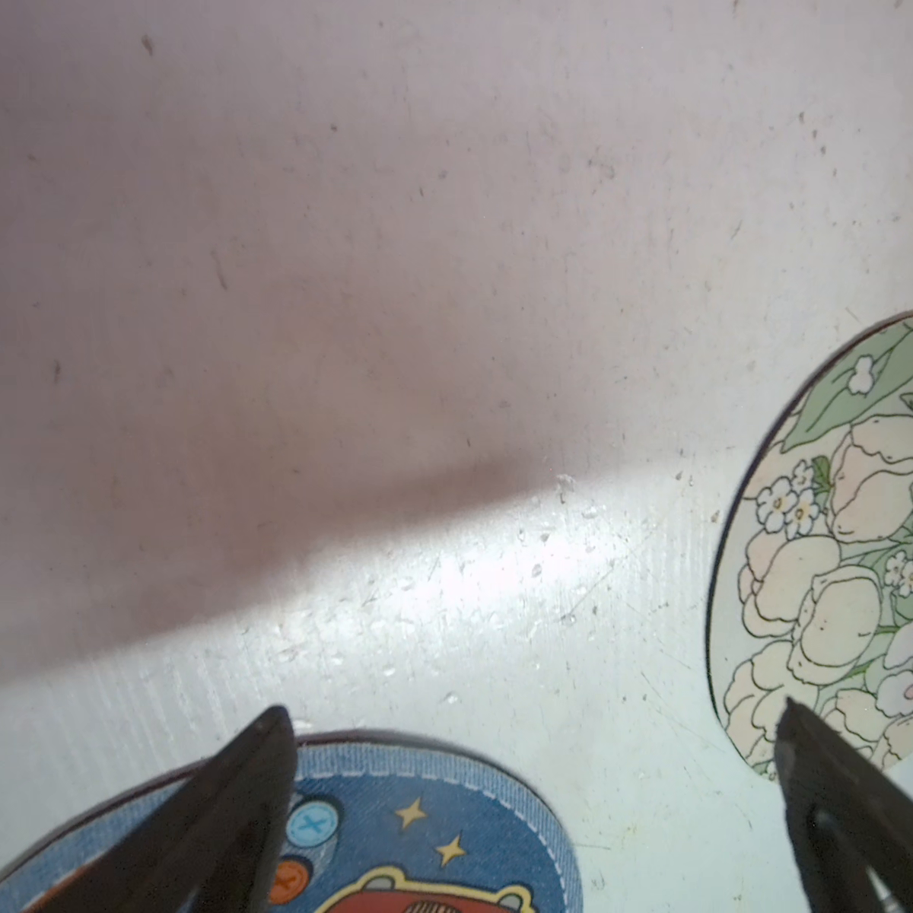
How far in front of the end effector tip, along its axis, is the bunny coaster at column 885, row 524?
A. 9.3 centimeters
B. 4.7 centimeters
A
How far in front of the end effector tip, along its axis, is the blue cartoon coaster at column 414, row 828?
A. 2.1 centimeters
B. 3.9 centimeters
A
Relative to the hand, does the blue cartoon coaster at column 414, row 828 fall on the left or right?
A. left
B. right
A
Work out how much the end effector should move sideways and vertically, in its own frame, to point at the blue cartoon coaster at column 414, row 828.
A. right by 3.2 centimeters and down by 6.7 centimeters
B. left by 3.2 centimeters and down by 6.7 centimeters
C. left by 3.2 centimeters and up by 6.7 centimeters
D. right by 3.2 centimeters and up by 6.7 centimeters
B
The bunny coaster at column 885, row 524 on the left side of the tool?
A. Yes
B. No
B
